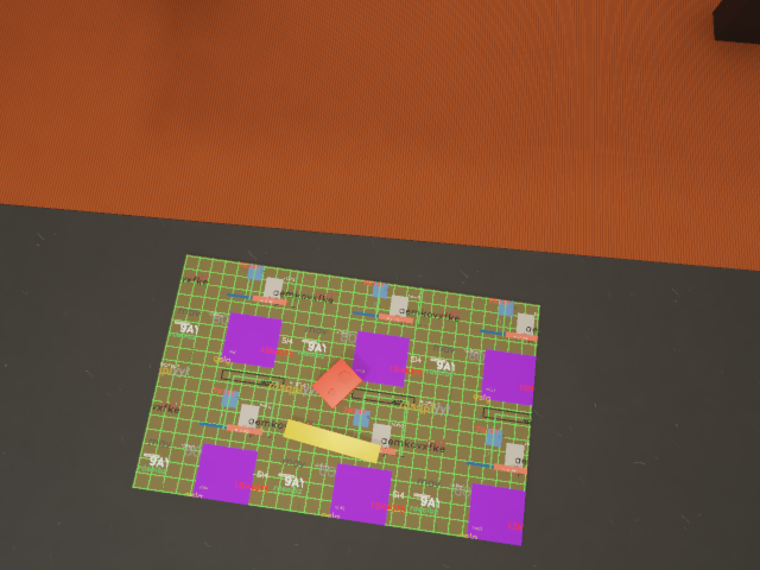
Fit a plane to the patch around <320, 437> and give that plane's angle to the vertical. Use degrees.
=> 90 degrees
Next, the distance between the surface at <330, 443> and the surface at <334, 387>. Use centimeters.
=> 8.4 centimetres
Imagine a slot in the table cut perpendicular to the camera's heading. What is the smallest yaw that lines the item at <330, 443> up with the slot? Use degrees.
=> 15 degrees
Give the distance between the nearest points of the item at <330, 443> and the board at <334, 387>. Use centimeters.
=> 3.3 centimetres
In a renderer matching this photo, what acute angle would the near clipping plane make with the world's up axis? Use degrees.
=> 75 degrees
